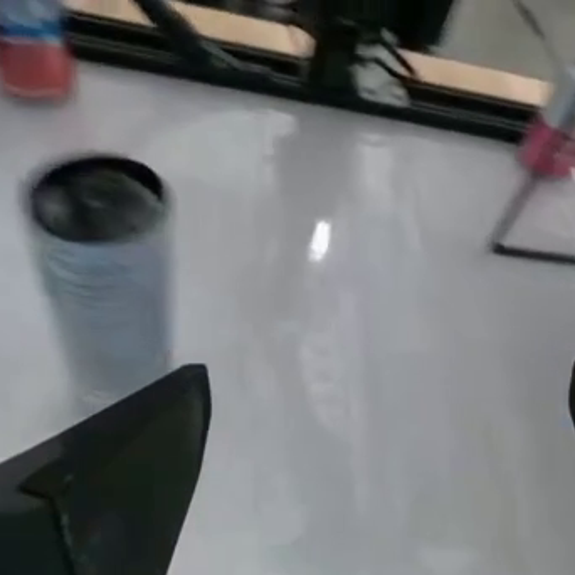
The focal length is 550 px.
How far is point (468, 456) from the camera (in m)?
0.358
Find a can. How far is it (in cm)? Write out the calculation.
Position in the image: (98, 195)
Endpoints: (46, 290), (168, 266)
Size in the image = √((168 − 46)² + (290 − 266)²) = 124 px
Actual size ≈ 5.0 cm
Depth = focal length × actual size ÷ size in the image = 550 × 5.0 ÷ 124 = 22.2 cm
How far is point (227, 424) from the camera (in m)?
0.336
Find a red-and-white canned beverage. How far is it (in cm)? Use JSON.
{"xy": [42, 84], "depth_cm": 47.7}
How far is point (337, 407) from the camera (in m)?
0.360
